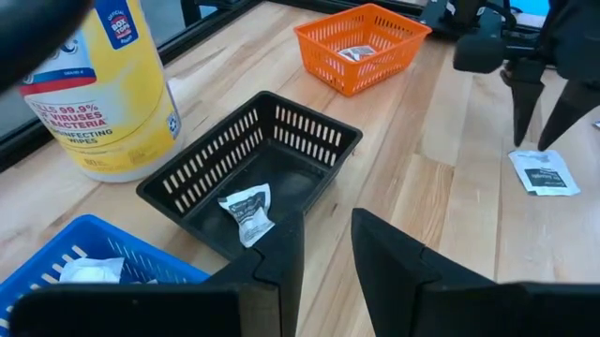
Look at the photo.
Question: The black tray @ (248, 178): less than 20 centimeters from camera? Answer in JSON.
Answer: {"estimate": false}

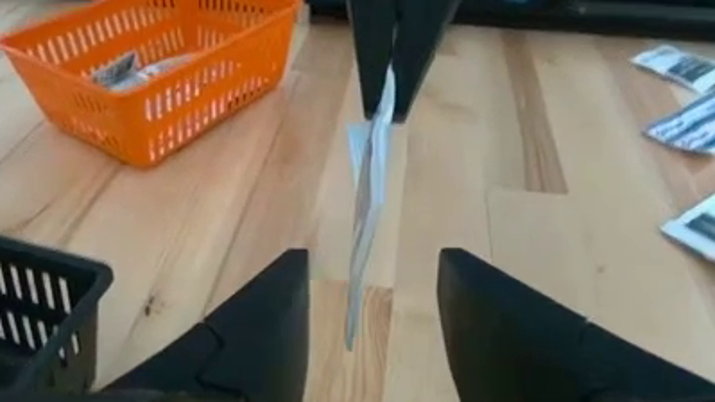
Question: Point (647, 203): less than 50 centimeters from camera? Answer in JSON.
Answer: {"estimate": true}

